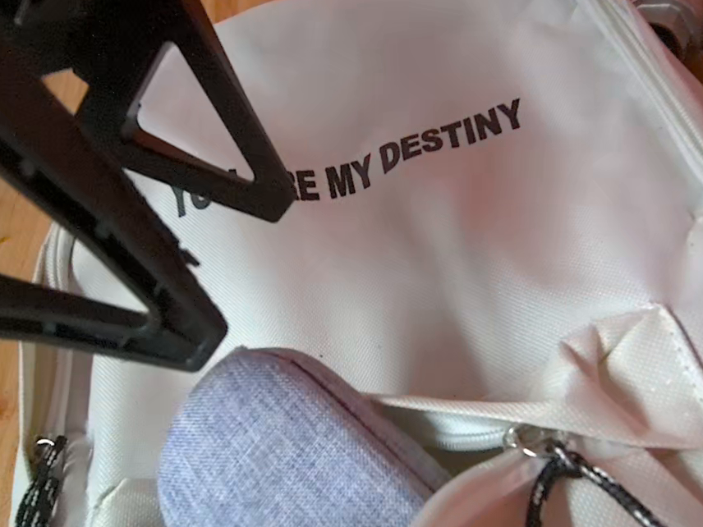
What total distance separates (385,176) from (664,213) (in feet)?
0.38

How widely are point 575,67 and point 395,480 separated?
0.672 ft

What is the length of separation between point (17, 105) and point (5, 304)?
38 millimetres

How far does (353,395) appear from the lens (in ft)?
0.47

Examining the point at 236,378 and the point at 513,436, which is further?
the point at 236,378

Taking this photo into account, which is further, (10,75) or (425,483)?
(425,483)

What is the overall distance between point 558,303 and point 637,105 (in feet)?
0.35

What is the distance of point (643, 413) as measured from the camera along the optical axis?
13.8 centimetres

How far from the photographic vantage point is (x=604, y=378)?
0.480 feet

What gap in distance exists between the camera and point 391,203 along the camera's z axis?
0.25m

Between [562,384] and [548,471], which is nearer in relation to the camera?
[548,471]

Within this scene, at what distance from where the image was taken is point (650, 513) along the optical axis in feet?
0.38

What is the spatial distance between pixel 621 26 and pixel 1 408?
1.219 feet

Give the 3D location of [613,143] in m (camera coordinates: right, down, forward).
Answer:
(0.111, -0.047, 0.230)

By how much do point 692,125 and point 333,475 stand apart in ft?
0.64

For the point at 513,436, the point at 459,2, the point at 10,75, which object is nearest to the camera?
the point at 10,75

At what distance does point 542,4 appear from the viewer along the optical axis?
27.5cm

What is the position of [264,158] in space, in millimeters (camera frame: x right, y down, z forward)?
(-28, -32, 189)

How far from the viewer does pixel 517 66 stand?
263 mm

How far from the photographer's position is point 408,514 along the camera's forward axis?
0.406 feet

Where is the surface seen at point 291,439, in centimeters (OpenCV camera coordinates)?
(-1.5, 4.2, 13.8)

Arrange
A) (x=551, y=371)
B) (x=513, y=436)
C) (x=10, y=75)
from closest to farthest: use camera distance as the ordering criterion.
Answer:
(x=10, y=75)
(x=513, y=436)
(x=551, y=371)

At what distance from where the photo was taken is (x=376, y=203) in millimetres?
249
